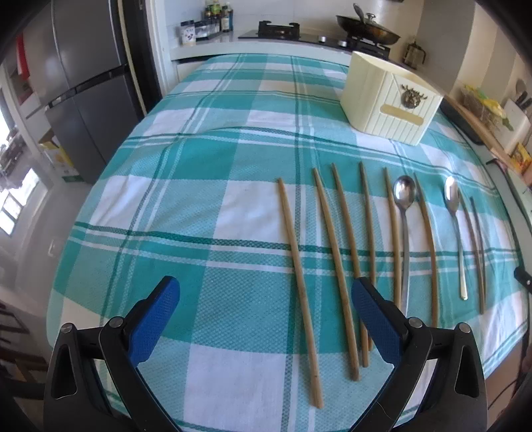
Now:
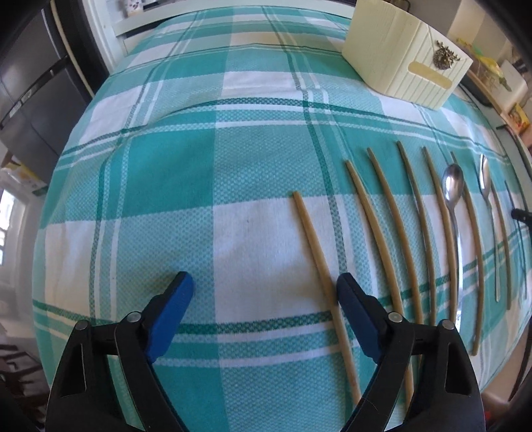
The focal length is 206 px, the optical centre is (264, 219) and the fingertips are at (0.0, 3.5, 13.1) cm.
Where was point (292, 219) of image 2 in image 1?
[273, 192]
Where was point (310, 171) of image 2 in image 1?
[288, 171]
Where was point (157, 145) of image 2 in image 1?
[201, 145]
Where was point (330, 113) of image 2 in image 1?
[312, 142]
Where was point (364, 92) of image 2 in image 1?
[346, 130]
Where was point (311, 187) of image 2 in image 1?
[287, 179]
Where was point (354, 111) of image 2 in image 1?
[331, 142]
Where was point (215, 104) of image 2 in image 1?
[240, 129]
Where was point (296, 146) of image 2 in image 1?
[284, 158]
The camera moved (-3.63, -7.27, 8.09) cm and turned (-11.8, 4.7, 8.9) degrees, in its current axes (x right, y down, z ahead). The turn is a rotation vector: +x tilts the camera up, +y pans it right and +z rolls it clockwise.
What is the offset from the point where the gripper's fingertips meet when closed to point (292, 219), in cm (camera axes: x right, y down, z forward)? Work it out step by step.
Same point in image 1: (273, 192)
Lens distortion: small
Without the rotation = (273, 192) rotated by (11.8, -4.7, -8.9) degrees = (248, 147)
Disparity in y = 147 − 219 = -72 px
Pixels from centre = 147 − 219 = -72 px
Depth = (focal length × move down − pixels from centre × move ahead) / disparity = (206 × (-7.27) − (-72) × 8.09) / (-72) = (-1497.62 − (-582.48)) / (-72) = -915.14 / (-72) = 12.7 cm
Right of the camera = (x − centre x) × depth / focal length = (292 − 264) × 12.7 / 206 = 1.7 cm
Down from the camera = (y − centre y) × depth / focal length = (219 − 219) × 12.7 / 206 = 0.0 cm
Offset = (right, down, depth) − fingertips = (1.7, 0.0, 12.7) − (0.0, 3.5, 13.1) = (1.7, -3.5, -0.4) cm
Would closing now pinch that exact spot? no
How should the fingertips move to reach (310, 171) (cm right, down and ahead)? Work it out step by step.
Same point in image 1: (288, 171)
Lens distortion: small
Without the rotation = (288, 171) rotated by (11.8, -4.7, -8.9) degrees = (260, 122)
Disparity in x = 260 − 310 = -50 px
Pixels from centre = 260 − 264 = -4 px
Depth = (focal length × move right − pixels from centre × move ahead) / disparity = (206 × (-3.63) − (-4) × 8.09) / (-50) = (-747.78 − (-32.36)) / (-50) = -715.42 / (-50) = 14.3 cm
Right of the camera ≈ 3.3 cm
Down from the camera ≈ -3.5 cm
Offset = (right, down, depth) − fingertips = (3.3, -3.5, 14.3) − (0.0, 3.5, 13.1) = (3.3, -7.0, 1.2) cm
Would closing now pinch that exact spot? no
